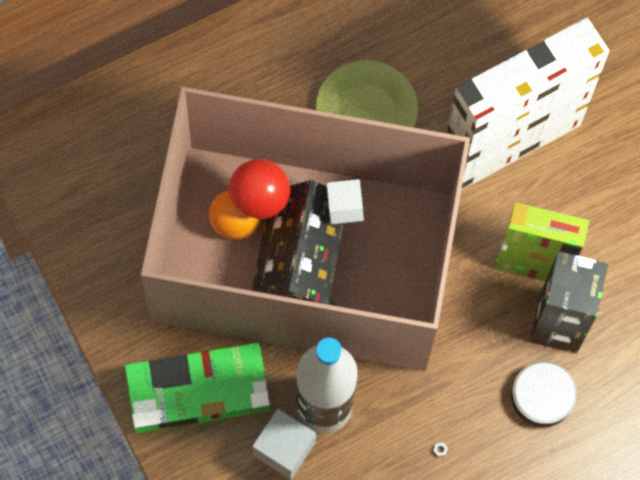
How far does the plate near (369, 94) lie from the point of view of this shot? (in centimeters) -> 302cm.
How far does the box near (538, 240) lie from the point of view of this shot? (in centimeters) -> 279cm.
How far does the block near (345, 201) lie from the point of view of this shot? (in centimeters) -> 284cm.
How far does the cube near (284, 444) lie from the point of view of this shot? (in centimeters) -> 281cm.
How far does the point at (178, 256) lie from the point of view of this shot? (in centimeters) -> 295cm.
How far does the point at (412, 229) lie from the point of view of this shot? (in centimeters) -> 297cm.
